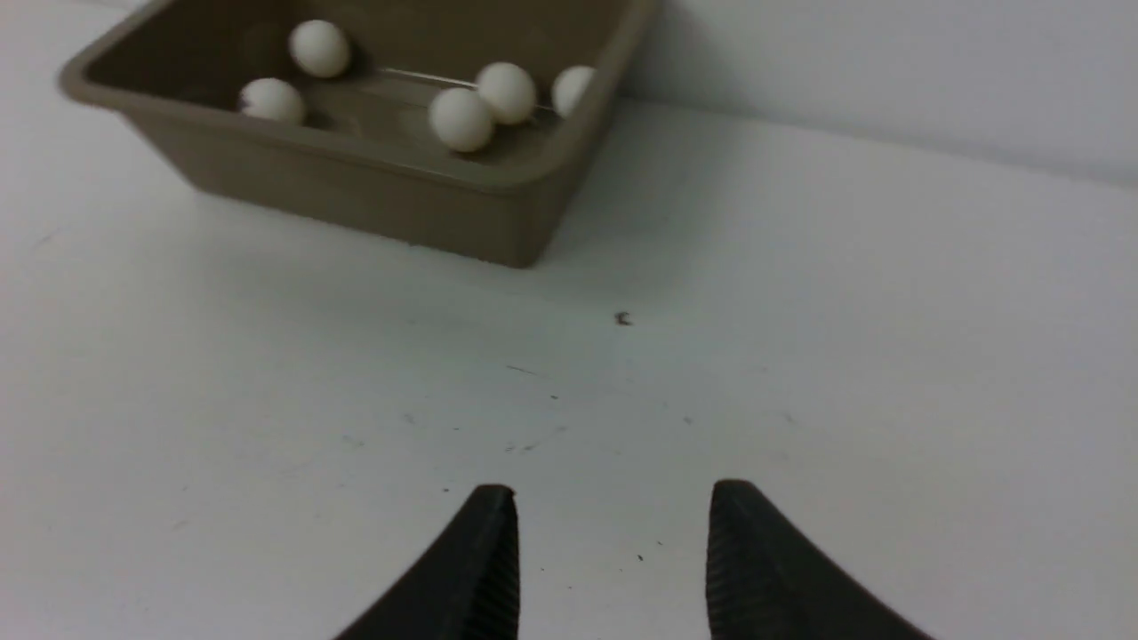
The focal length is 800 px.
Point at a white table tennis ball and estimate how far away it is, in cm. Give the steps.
Pixel: (508, 90)
Opposite edges: (491, 65), (526, 118)
Size in the image = sqrt((526 - 491)^2 + (118 - 65)^2) = 64 px
Real size ≈ 4.1 cm
Distance from the camera = focal length * real size / size in the image = 800 * 4.1 / 64 = 51.2 cm
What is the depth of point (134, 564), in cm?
35.4
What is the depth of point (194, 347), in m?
0.437
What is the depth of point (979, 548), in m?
0.353
